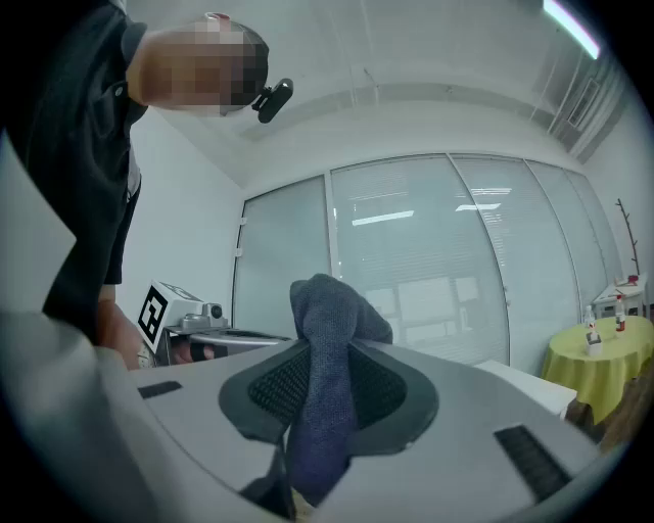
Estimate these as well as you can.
Question: I'm trying to figure out if the spot at pixel column 218, row 226 or the cloth @ column 329, row 359 is closer to the camera. Which?
A. the spot at pixel column 218, row 226 B. the cloth @ column 329, row 359
Answer: B.

Question: Quick one: depth of the spot at pixel column 271, row 300?
A. 51 cm B. 24 cm C. 109 cm
Answer: C.

Question: When you look at this picture and think about how far things are from the camera, which would you say is nearer, the spot at pixel column 421, row 135 or the spot at pixel column 262, row 180?
A. the spot at pixel column 421, row 135 B. the spot at pixel column 262, row 180
Answer: A.

Question: How far into the scene is the spot at pixel column 298, row 296, counting from the camera?
A. 2 cm B. 1 cm C. 5 cm D. 11 cm
Answer: D.

Question: which one is more distant the spot at pixel column 220, row 150 or the spot at pixel column 428, row 211
A. the spot at pixel column 220, row 150 B. the spot at pixel column 428, row 211
Answer: A.

